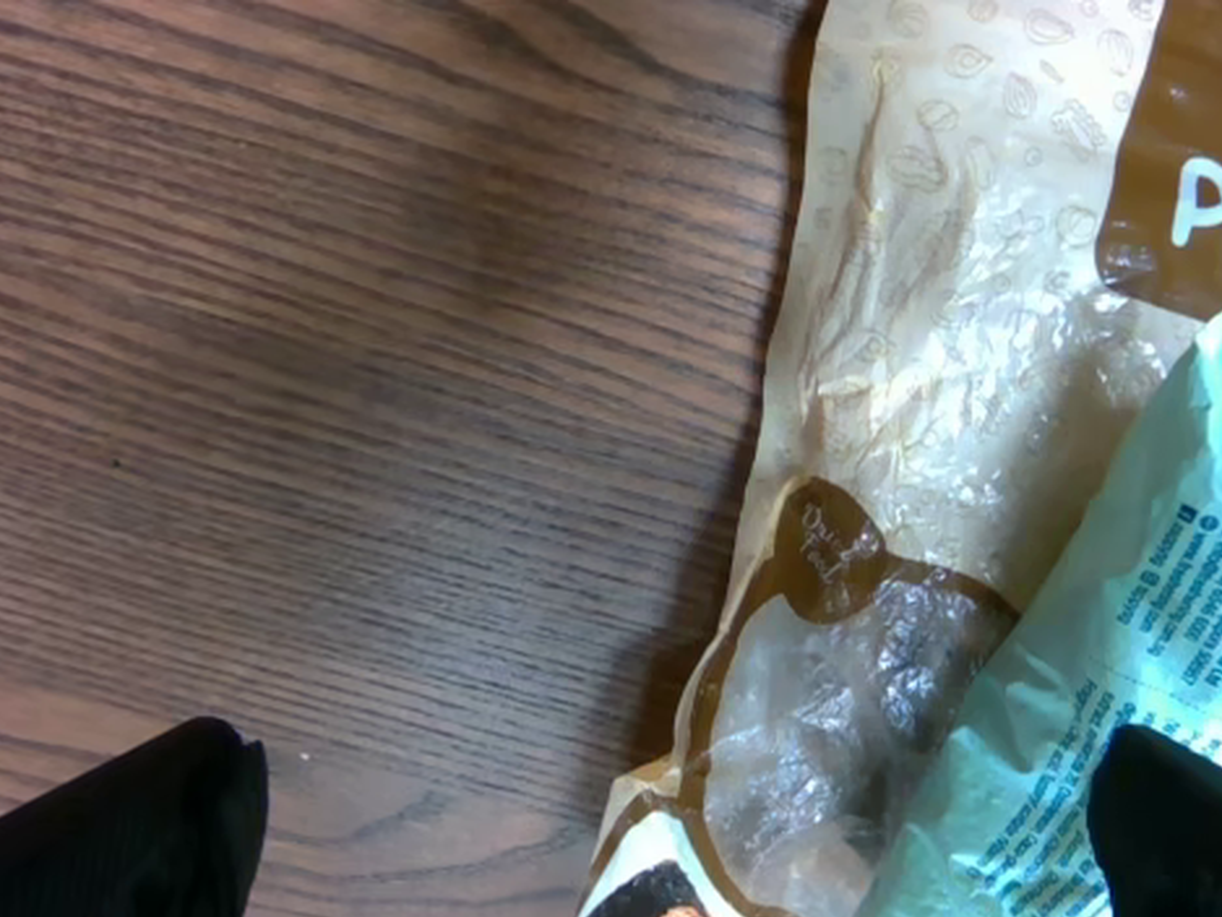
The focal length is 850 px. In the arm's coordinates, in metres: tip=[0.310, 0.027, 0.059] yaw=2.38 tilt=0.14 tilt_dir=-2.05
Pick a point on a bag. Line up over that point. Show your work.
Bag: at (939, 392)
Where the gripper would land: (664, 536)
Gap right in the picture ~ 0.039 m
Gap up in the picture ~ 0.036 m
Picture right, in the arm's axes = (cos(yaw), sin(yaw)) = (cos(2.38), sin(2.38)) = (-0.724, 0.690)
Picture up, in the arm's axes = (-sin(yaw), cos(yaw)) = (-0.690, -0.724)
Move = gap right * picture right + gap up * picture up = 0.039 * (-0.724, 0.690) + 0.036 * (-0.690, -0.724) = (-0.053, 0.001) m
Goal = tip + move = (0.310, 0.027) + (-0.053, 0.001) = (0.257, 0.028) m
Distance to move = sqrt((-0.053)**2 + 0.001**2) = 0.053 m
Lined up before moving (within 0.02 m)? 0.053 >= 0.02, so no
